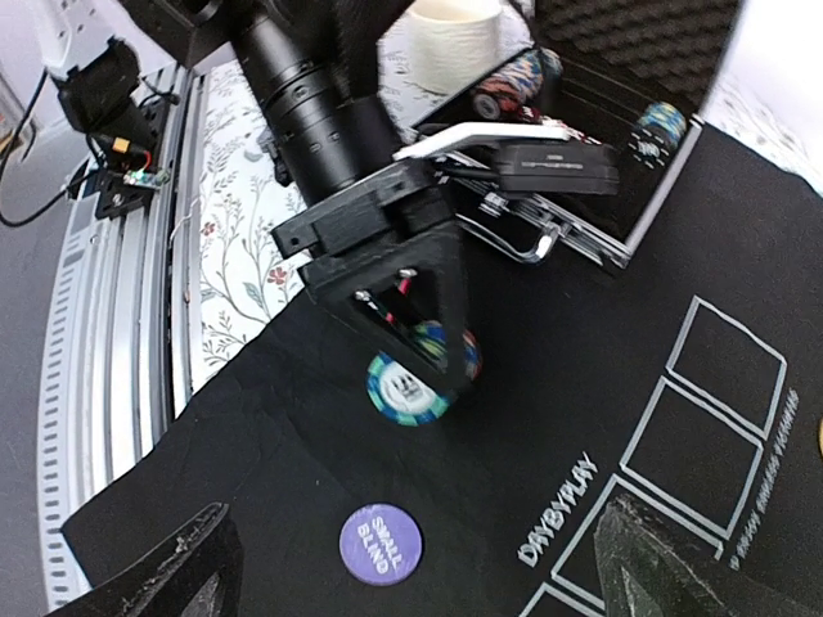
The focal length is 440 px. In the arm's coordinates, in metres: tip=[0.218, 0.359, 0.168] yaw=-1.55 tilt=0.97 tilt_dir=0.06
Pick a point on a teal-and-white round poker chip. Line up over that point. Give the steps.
Teal-and-white round poker chip: pixel (401, 397)
Spot straight below the gripper: (437, 533)
Offset right in the picture ~ -0.015 m
Offset up in the picture ~ 0.070 m
Picture right, in the arm's axes = (cos(yaw), sin(yaw)) = (cos(-1.55), sin(-1.55)) = (0.021, -1.000)
Picture up, in the arm's axes = (-sin(yaw), cos(yaw)) = (1.000, 0.021)
Move = offset right * picture right + offset up * picture up = -0.015 * (0.021, -1.000) + 0.070 * (1.000, 0.021) = (0.070, 0.016) m
Goal = tip + move = (0.218, 0.359) + (0.070, 0.016) = (0.288, 0.375) m
Distance to move = sqrt(0.070**2 + 0.016**2) = 0.072 m
Lined up to begin with (within 0.02 m)? 0.072 >= 0.02, so no
